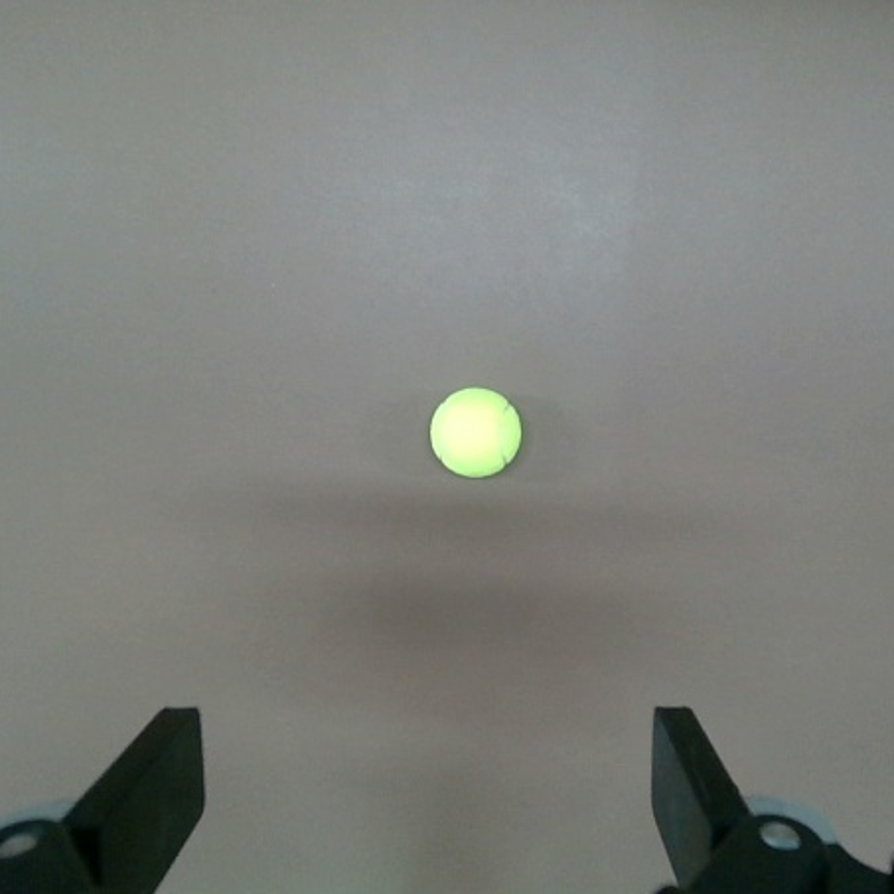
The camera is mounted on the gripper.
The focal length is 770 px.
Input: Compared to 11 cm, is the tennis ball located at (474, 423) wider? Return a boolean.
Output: False
